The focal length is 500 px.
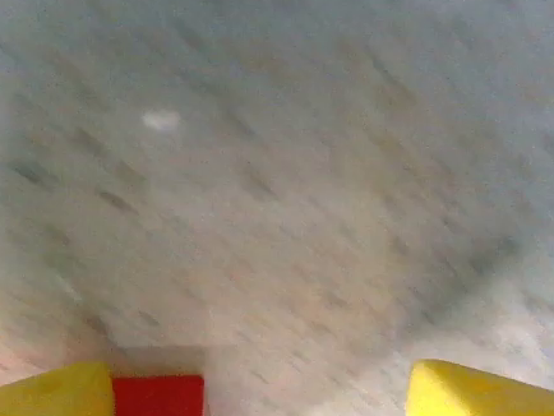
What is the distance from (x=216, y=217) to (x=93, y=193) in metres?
0.018

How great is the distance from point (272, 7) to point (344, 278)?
4.8cm

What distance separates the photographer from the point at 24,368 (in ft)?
0.324

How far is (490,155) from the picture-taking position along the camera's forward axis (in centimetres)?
7.2

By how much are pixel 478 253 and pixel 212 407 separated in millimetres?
67

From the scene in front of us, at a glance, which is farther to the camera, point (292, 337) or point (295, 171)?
point (292, 337)

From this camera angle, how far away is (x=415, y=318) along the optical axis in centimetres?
9.6

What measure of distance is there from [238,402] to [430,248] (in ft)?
0.190

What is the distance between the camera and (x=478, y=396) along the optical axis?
0.248 ft

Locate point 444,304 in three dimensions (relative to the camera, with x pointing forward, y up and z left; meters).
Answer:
(0.093, -0.018, -0.031)

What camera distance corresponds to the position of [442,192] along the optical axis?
0.249 feet

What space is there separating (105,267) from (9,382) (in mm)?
43

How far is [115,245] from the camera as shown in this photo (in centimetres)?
7.8

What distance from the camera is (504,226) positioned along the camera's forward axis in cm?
8.1

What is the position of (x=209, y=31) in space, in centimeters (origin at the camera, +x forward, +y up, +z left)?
(5.7, 2.1, 0.8)

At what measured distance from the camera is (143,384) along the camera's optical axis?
4.02 inches

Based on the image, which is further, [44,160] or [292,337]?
[292,337]

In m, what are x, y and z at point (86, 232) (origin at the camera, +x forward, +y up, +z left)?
(0.076, -0.004, 0.030)

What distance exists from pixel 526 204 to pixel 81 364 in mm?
78

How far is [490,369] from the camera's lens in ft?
0.358
